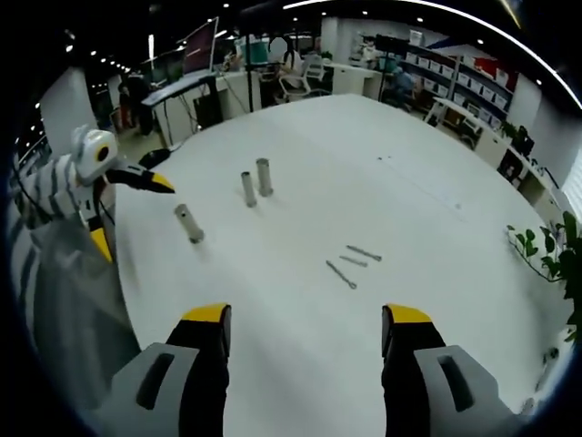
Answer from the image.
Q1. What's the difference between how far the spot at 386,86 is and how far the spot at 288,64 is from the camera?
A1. 125.7 centimeters

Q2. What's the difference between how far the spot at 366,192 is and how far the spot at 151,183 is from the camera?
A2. 10.0 centimeters

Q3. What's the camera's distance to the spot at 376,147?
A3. 45.7 centimeters

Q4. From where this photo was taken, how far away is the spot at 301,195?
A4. 32.9 centimeters

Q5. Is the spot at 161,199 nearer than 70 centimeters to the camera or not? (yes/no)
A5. Yes

